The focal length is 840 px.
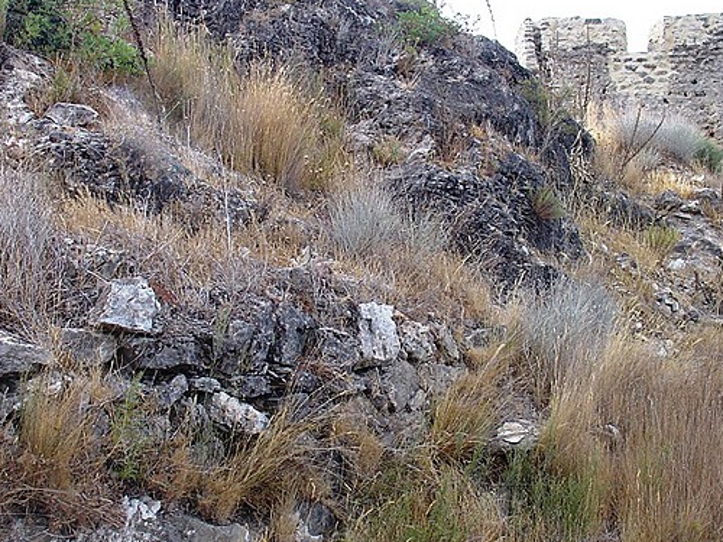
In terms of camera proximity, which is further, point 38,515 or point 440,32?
point 440,32

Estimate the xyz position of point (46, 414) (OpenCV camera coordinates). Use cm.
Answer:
(-117, 53, 314)

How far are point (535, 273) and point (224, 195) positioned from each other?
2.49 metres

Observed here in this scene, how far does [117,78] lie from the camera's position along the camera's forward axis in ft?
19.6

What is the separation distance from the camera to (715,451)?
14.1 feet

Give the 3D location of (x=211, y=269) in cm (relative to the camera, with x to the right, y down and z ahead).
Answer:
(-74, -1, 419)

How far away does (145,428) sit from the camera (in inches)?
134

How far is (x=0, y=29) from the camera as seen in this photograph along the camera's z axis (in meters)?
5.59

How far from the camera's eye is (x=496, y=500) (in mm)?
3959

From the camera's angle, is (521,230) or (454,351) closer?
(454,351)

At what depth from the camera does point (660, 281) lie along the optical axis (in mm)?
7288

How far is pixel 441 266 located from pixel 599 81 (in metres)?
10.3

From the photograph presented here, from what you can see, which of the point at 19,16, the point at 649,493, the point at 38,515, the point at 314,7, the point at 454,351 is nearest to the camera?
the point at 38,515

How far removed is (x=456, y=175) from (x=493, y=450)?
2652 millimetres

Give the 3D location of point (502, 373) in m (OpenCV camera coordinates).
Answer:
(0.82, 0.60, 4.87)

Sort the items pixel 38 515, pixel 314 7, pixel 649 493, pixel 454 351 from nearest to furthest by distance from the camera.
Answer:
pixel 38 515 < pixel 649 493 < pixel 454 351 < pixel 314 7

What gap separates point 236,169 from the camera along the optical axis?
5.78 metres

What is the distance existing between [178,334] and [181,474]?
657mm

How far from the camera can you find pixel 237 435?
12.0ft

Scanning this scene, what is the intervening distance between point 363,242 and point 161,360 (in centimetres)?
195

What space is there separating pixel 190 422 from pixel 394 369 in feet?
4.09

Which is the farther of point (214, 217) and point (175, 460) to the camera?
point (214, 217)

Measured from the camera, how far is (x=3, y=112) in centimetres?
502
